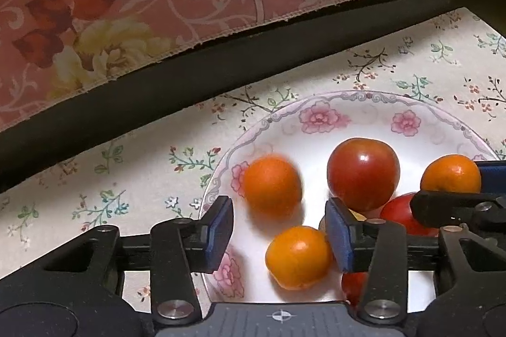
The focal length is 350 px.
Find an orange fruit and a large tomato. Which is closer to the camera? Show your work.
Orange fruit: pixel (299, 257), depth ≈ 15.9 cm
Large tomato: pixel (361, 168), depth ≈ 18.1 cm
Compare the depths: 15.9 < 18.1
Closer: orange fruit
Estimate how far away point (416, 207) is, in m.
0.16
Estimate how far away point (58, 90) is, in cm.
21.0
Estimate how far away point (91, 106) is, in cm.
23.4
